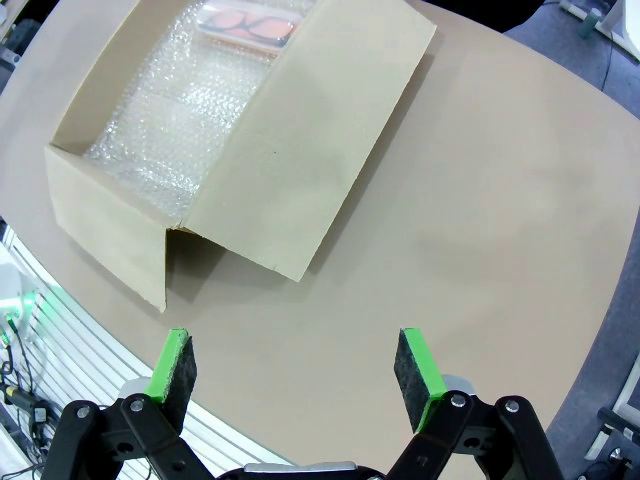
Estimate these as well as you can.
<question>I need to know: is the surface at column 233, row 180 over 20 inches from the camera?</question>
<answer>Nope.</answer>
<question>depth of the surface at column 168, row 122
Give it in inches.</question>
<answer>17.0 inches.</answer>
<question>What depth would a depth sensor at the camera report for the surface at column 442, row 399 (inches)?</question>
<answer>3.9 inches.</answer>
